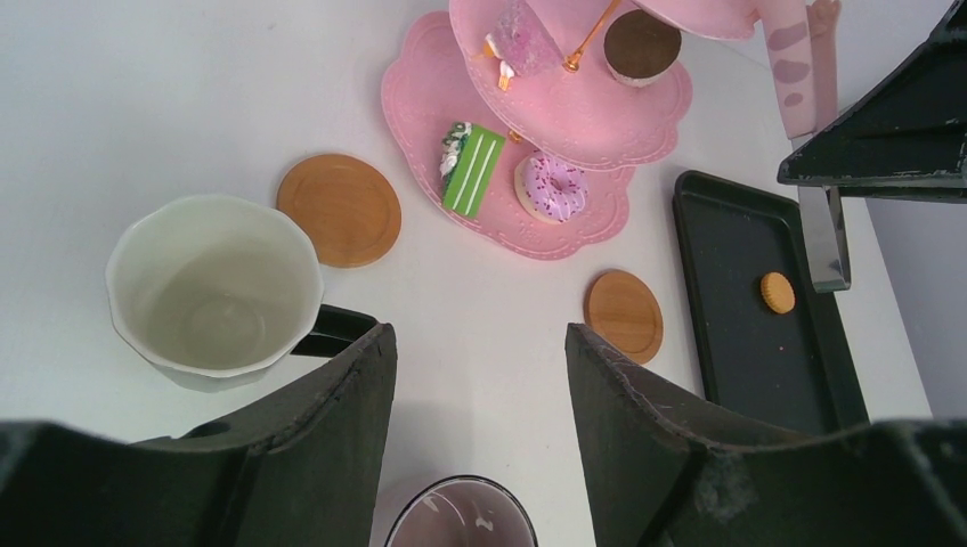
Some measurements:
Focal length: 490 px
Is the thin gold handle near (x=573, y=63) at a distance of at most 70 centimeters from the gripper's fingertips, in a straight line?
yes
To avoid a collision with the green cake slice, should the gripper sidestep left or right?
right
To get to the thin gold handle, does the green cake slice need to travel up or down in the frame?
up
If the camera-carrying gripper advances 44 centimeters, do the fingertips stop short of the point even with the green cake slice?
no
